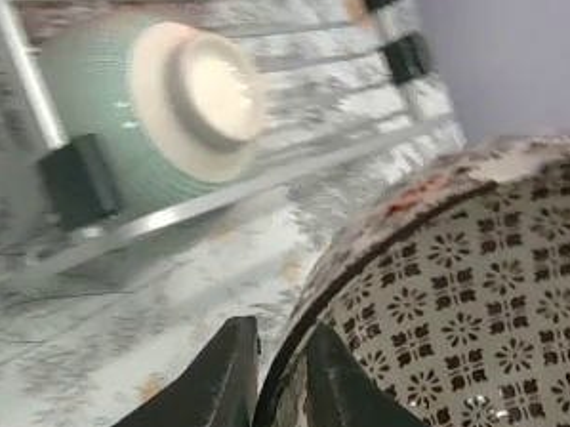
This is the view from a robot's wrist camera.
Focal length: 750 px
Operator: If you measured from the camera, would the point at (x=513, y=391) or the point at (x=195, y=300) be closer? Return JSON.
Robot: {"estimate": "point at (x=513, y=391)"}
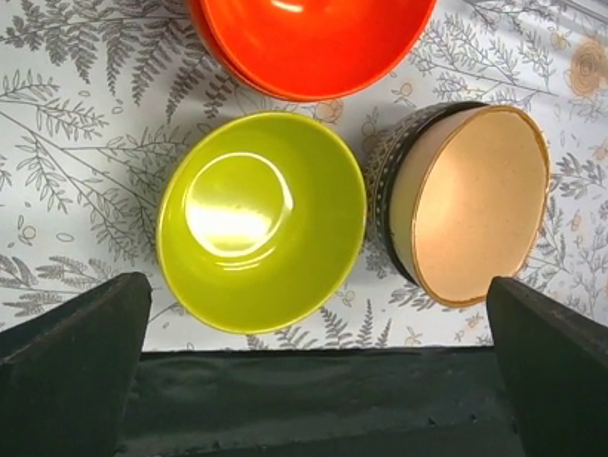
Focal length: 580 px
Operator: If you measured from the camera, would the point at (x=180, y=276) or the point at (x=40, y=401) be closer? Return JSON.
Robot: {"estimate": "point at (x=40, y=401)"}
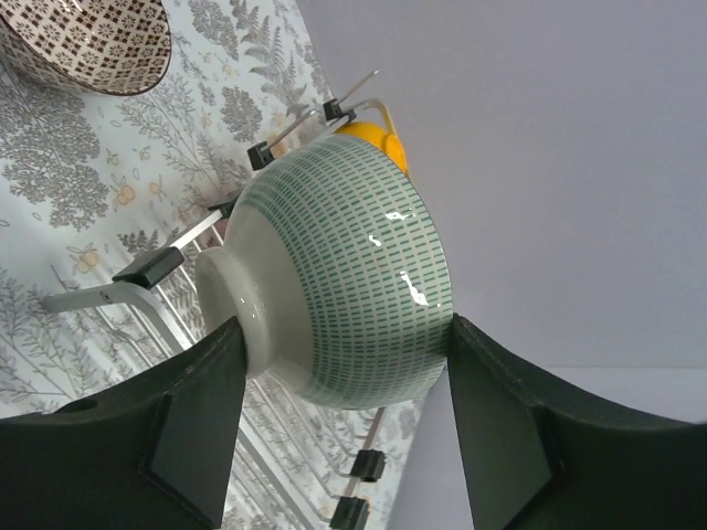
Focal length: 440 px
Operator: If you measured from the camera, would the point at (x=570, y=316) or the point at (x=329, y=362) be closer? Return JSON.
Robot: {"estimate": "point at (x=329, y=362)"}
